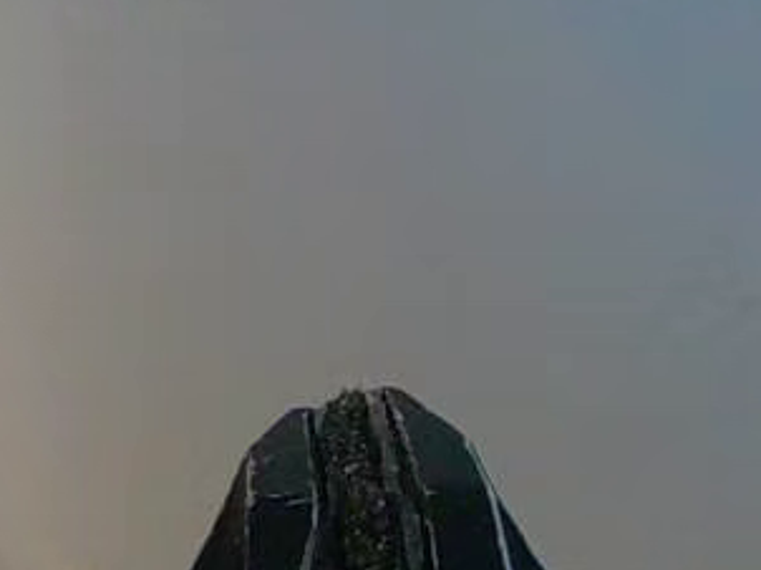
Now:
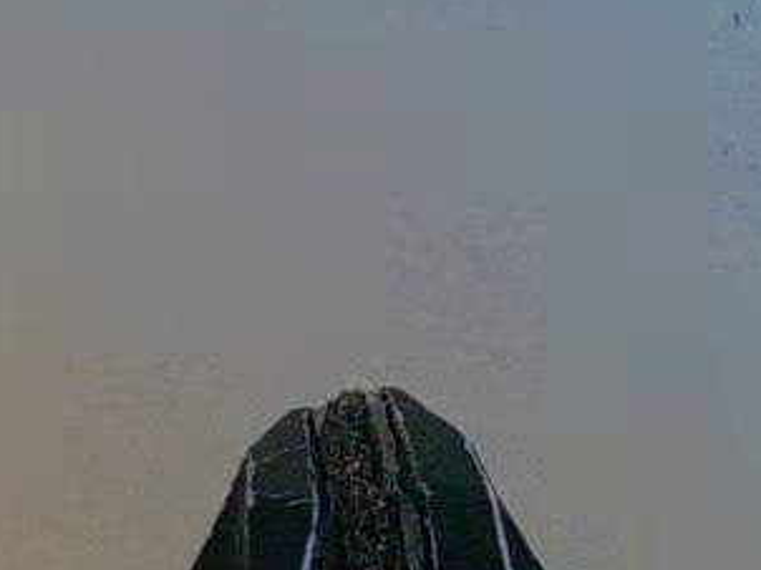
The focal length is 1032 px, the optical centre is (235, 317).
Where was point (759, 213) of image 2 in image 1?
out of view
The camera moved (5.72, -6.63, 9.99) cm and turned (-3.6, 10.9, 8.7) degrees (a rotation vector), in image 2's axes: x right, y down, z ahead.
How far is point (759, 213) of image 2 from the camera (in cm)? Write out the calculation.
Match in image 1: out of view, so can't triangulate
Depth by eye ≈ 27.9 cm
